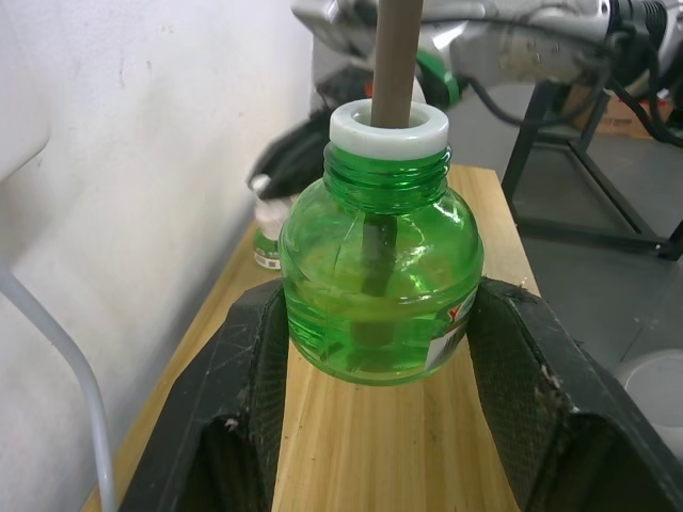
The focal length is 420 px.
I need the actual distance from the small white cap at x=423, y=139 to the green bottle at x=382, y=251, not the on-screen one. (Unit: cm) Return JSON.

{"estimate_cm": 2.1}

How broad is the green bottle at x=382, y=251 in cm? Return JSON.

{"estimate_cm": 4.1}

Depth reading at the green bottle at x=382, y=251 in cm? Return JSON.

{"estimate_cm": 7.7}

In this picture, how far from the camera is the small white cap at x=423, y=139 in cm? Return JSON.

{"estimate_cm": 6.8}

